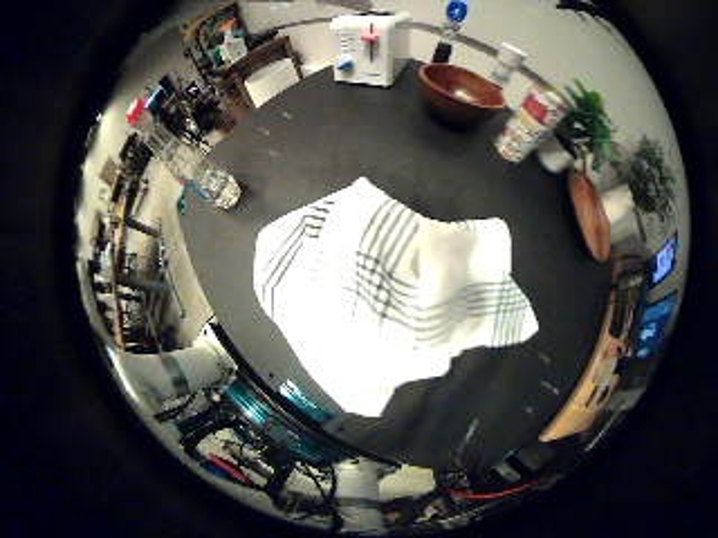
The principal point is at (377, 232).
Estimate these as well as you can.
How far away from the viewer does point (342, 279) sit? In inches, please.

7.1in

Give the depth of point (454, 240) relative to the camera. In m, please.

0.187m

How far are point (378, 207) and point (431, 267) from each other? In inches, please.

3.6in

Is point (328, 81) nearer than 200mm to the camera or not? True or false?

false

